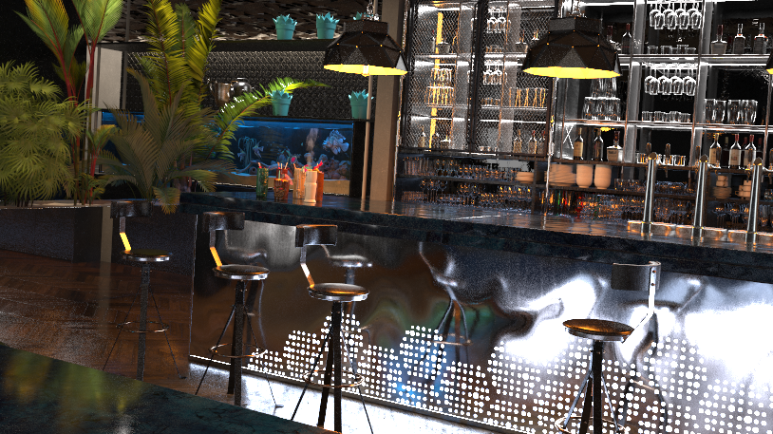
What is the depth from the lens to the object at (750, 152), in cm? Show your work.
Opposite edges: (751, 134), (748, 169)
True size across the line of sight ≈ 28.7 cm
Apparent size = √((751 − 748)² + (169 − 134)²) = 35 px
Focal length ≈ 840 px
Distance from the camera = focal length × true size / apparent size = 840 × 28.7 / 35 = 688.8 cm
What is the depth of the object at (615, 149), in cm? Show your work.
Opposite edges: (616, 131), (616, 163)
True size across the line of sight ≈ 28.4 cm
Apparent size = 163 − 131 = 32 px
Distance from the camera = focal length × true size / apparent size = 840 × 28.4 / 32 = 745.5 cm
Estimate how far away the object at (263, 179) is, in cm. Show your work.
Opposite edges: (263, 164), (261, 199)
True size across the line of sight ≈ 23.9 cm
Apparent size = √((263 − 261)² + (199 − 164)²) = 35 px
Distance from the camera = focal length × true size / apparent size = 840 × 23.9 / 35 = 573.6 cm
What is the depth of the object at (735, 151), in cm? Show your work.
Opposite edges: (736, 134), (734, 168)
True size across the line of sight ≈ 29.0 cm
Apparent size = √((736 − 734)² + (168 − 134)²) = 34 px
Distance from the camera = focal length × true size / apparent size = 840 × 29.0 / 34 = 716.5 cm
